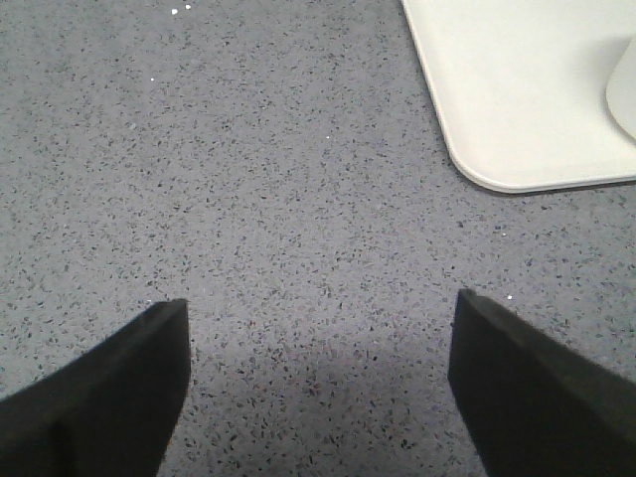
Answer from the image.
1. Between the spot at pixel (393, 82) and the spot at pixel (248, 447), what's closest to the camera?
Between the spot at pixel (248, 447) and the spot at pixel (393, 82), the nearer to the camera turns out to be the spot at pixel (248, 447).
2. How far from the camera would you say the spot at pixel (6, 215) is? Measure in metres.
In camera coordinates, the spot at pixel (6, 215) has a depth of 0.289 meters.
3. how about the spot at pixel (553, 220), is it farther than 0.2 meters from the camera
Yep.
